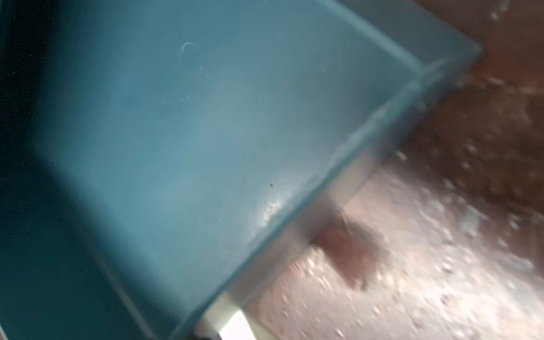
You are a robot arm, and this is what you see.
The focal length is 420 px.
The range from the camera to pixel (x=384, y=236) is 14.1 centimeters.
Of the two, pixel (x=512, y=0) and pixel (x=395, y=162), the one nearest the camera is pixel (x=512, y=0).
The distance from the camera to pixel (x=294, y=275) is 16.1 centimeters.
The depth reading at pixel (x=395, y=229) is 13.9 centimeters.
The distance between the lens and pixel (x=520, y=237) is 12.4 centimeters.
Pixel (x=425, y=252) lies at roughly 13.6 centimeters from the camera.
